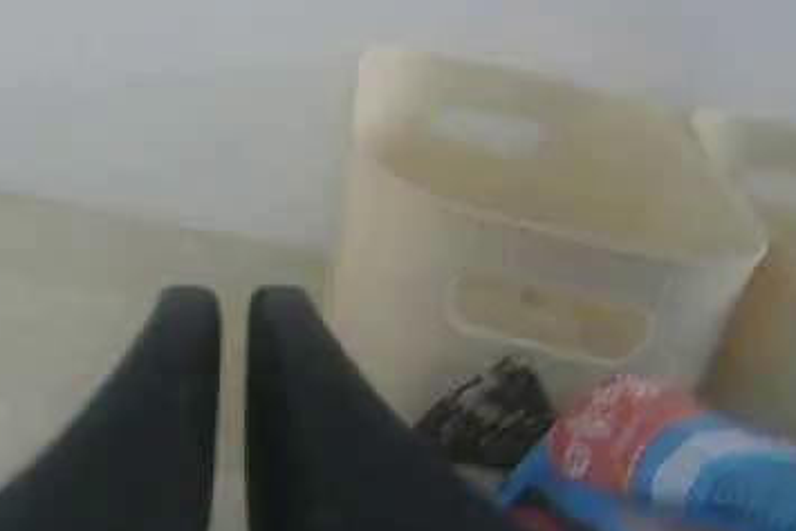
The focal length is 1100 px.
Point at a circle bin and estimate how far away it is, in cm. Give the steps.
Position in the image: (552, 265)
Edges: (345, 226), (742, 282)
Size in the image = √((742 - 345)² + (282 - 226)²) = 401 px
Real size ≈ 16.1 cm
Distance from the camera = focal length × real size / size in the image = 1100 × 16.1 / 401 = 44.2 cm
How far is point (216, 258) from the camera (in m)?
0.699
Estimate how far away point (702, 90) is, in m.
0.678
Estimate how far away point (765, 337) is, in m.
0.483
